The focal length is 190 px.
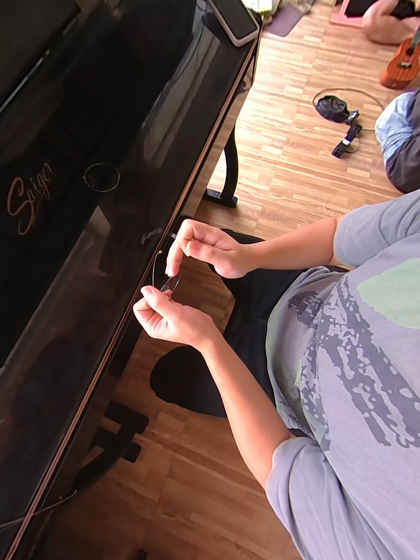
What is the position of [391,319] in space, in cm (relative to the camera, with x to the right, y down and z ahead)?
(18.6, 4.1, 19.3)

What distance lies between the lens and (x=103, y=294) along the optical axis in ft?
5.366

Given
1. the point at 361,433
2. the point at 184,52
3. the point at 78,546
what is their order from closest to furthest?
the point at 361,433 → the point at 184,52 → the point at 78,546

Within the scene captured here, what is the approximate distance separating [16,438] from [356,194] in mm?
2601

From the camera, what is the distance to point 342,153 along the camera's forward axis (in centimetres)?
125.6

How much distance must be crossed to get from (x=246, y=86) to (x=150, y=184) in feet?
3.482

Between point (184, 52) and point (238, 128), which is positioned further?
point (238, 128)

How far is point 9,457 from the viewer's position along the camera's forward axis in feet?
3.523

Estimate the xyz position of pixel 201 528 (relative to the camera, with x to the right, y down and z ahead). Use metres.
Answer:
(-0.042, 1.194, 0.901)

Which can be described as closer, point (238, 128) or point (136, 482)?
point (136, 482)

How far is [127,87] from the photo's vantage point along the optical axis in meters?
0.767

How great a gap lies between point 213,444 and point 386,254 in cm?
115.9

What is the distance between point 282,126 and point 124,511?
246.1 centimetres

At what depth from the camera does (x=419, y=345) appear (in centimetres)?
16.6

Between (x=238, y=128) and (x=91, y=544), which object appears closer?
(x=91, y=544)

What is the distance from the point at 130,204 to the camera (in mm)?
1271

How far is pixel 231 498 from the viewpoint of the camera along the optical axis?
917mm

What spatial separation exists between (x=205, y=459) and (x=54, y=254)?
1.361m

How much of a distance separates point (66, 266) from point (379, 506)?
176.6 centimetres

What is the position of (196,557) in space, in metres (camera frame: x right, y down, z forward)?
(-0.065, 1.318, 0.891)

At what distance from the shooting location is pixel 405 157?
3.555ft

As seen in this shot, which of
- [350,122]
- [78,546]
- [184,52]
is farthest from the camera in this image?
[350,122]

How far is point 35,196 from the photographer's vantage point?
0.307m
